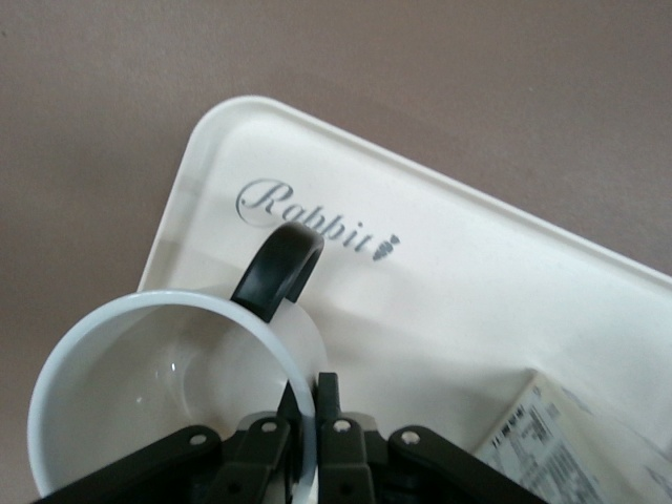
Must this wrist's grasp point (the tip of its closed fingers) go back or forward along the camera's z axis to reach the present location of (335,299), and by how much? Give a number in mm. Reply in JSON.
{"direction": "forward", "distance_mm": 50}

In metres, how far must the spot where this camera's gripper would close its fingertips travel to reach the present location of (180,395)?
0.08

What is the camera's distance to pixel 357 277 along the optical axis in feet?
0.69

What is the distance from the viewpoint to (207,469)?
10.7 centimetres

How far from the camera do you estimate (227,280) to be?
218 mm

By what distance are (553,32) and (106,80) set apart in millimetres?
223

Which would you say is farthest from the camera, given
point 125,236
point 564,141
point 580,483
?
point 125,236

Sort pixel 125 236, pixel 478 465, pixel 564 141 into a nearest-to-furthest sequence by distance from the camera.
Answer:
pixel 478 465, pixel 564 141, pixel 125 236

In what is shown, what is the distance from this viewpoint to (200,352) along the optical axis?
0.21m

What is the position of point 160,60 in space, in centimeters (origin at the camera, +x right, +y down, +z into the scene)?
(-9.2, -10.0, 20.7)

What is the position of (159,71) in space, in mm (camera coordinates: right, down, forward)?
(-93, -95, 207)

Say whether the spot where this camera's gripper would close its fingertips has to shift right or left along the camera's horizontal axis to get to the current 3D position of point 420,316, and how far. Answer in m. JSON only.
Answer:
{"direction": "right", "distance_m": 0.053}

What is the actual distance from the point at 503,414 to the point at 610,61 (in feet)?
0.59

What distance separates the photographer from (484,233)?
0.20m

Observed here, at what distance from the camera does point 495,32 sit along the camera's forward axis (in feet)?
0.63

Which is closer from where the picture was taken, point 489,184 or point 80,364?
point 80,364

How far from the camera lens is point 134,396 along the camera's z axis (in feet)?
0.58

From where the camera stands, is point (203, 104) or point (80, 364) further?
point (203, 104)

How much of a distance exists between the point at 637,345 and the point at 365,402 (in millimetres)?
142

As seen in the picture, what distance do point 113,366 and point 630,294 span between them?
241 millimetres

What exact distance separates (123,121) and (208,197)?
6.1cm

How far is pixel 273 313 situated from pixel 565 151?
0.526 feet

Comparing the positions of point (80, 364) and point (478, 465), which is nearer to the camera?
point (478, 465)

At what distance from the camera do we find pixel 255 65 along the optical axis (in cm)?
20.3

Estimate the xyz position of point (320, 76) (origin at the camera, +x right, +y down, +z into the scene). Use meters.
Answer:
(-0.009, -0.089, 0.201)

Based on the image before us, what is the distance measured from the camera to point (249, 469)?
0.09 metres

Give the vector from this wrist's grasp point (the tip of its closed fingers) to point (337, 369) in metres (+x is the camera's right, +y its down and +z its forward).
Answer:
(0.009, -0.001, 0.056)
